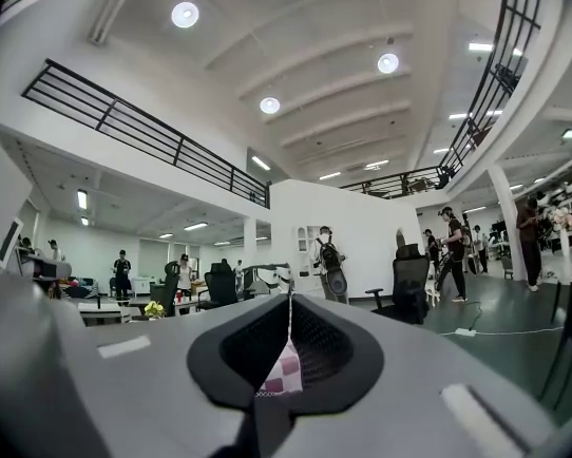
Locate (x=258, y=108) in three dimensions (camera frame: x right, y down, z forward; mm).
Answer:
(-730, -2996, 3310)

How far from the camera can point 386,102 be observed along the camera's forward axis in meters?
2.677

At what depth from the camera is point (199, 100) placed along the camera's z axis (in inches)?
95.27

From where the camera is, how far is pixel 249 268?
9.291ft

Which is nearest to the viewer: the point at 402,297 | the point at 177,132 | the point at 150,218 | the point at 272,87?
the point at 402,297

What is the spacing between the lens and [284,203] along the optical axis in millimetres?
3552

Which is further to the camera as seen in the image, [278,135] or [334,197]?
[278,135]

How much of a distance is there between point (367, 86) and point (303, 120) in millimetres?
1809

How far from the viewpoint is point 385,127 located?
3273mm

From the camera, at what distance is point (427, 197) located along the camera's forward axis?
2.877m

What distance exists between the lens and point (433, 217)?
2.840 meters

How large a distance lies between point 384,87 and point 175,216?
569.7 centimetres

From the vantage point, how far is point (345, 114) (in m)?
3.273

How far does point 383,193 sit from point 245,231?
3.526 metres

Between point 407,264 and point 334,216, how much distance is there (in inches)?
69.91

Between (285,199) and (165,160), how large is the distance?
2.455m

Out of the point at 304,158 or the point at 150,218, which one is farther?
the point at 304,158

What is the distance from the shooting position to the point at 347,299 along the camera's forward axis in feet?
8.495

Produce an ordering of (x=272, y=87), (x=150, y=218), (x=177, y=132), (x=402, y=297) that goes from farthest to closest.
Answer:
(x=150, y=218) → (x=272, y=87) → (x=177, y=132) → (x=402, y=297)

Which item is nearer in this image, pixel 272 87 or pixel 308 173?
pixel 272 87

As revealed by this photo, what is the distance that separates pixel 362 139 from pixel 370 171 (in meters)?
1.295

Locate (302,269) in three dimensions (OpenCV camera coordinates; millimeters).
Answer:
(300, 759, 2889)

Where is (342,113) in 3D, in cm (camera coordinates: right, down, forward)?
(140.0, -291.0, 326.5)
